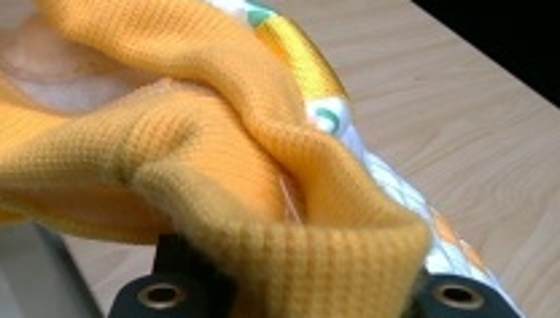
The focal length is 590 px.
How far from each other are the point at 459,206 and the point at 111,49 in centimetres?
39.0

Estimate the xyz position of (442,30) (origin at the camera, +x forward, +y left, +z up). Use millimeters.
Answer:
(655, -174, 138)

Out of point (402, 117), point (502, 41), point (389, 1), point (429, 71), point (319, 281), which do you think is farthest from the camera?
point (502, 41)

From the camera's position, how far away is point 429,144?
49.6 cm

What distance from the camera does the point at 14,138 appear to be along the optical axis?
0.309 feet

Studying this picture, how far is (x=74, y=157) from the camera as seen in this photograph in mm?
88

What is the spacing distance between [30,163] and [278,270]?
0.047 metres

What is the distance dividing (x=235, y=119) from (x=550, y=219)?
1.435 ft

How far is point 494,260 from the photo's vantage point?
41.8 centimetres

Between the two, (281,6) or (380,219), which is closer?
(380,219)

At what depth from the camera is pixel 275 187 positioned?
0.279 feet

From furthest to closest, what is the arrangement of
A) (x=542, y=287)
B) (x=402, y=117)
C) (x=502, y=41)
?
(x=502, y=41) → (x=402, y=117) → (x=542, y=287)

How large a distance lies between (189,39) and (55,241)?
0.154 m

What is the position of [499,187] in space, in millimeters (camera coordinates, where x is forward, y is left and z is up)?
(480, -171, -23)

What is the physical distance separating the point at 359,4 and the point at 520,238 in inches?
12.52

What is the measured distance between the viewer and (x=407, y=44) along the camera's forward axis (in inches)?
24.07

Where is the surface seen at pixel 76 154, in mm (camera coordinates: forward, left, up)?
(87, 31, 1)

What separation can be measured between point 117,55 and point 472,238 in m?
0.374

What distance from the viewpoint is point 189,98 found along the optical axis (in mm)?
90

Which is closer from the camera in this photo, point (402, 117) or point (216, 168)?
point (216, 168)

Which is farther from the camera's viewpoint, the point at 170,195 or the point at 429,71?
the point at 429,71

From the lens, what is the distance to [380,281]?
69 mm

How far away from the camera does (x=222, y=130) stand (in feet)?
0.284
